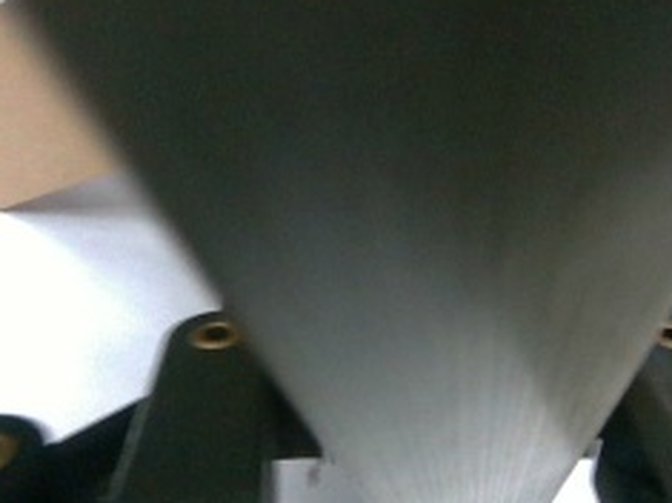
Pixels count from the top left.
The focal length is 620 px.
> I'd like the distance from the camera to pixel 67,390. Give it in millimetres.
About 200 mm from the camera.
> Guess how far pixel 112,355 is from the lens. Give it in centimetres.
20.8 cm or so.
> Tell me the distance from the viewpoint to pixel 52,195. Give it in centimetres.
It's roughly 24.3 cm from the lens.
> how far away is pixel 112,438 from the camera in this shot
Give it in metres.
Roughly 0.069 m.
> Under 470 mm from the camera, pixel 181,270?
yep
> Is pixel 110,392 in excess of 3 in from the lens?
yep
